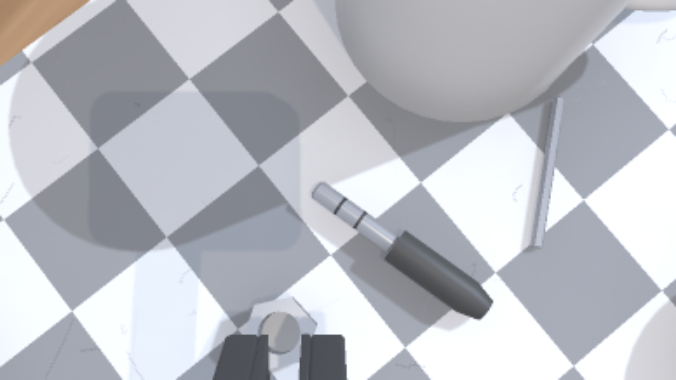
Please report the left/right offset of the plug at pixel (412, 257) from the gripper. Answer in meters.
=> right by 0.036 m
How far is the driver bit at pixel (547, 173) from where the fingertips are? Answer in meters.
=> 0.103 m
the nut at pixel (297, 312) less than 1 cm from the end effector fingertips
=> no
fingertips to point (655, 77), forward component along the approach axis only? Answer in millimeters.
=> 64 mm
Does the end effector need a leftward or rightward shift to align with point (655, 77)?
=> right
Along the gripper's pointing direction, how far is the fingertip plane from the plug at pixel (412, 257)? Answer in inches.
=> 1.2 in
